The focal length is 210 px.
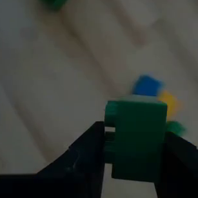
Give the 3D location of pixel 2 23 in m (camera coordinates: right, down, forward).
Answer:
(-0.151, -0.118, 0.328)

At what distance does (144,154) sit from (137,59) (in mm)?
265

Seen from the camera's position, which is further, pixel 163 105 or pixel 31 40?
pixel 31 40

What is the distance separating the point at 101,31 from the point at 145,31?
73 mm

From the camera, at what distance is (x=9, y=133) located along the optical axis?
11.77 inches

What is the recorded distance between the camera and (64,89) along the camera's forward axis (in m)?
0.316

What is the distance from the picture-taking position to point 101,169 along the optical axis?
0.086 meters

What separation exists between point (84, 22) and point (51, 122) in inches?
6.61

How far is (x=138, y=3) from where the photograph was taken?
352 millimetres

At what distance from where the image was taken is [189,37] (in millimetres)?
346

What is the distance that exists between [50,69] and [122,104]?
25.1cm

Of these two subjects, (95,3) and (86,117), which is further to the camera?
(95,3)

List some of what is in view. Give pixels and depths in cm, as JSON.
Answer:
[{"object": "green block", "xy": [136, 135], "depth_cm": 8.6}]

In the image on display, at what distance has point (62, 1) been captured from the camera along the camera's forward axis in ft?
1.095

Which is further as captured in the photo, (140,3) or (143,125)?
(140,3)

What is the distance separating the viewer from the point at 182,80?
331 millimetres

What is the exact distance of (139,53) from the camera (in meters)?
0.335

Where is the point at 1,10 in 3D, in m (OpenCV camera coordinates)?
(-0.154, -0.140, 0.332)
